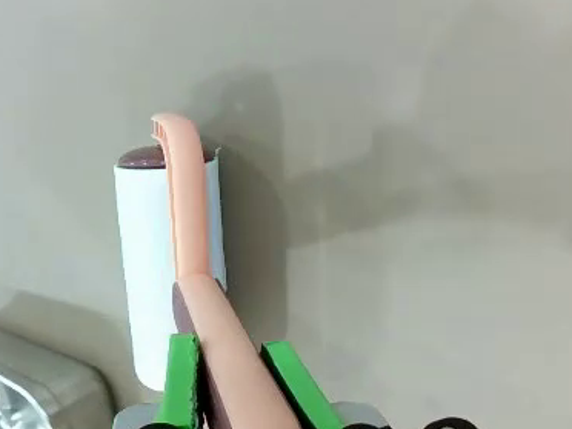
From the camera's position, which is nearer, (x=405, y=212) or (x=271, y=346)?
(x=271, y=346)

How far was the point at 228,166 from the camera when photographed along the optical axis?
246mm

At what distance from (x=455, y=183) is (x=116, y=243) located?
0.610 ft

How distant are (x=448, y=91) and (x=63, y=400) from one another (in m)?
0.27

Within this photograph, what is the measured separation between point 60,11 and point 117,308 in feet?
0.57

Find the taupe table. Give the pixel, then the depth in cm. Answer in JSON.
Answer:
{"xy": [449, 80], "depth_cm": 19.0}

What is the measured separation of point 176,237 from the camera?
0.18 meters

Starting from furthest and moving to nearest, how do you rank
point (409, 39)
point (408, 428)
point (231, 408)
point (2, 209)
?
point (2, 209) > point (408, 428) > point (409, 39) > point (231, 408)

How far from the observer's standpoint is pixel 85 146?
0.29 m

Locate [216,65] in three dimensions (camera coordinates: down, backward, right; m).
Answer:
(-0.065, -0.236, -0.030)

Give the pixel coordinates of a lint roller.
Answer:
(160,252)

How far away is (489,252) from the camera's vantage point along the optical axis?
197mm

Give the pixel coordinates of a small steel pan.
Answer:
[5, 388]

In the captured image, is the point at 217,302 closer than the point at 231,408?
No

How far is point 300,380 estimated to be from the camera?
0.13 m

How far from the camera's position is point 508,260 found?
7.62 inches

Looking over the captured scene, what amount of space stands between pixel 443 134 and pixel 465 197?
0.079 ft

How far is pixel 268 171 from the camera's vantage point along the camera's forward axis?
0.775ft

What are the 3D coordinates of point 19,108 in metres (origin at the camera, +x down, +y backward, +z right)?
(-0.067, -0.315, -0.165)

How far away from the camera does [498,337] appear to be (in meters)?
0.20
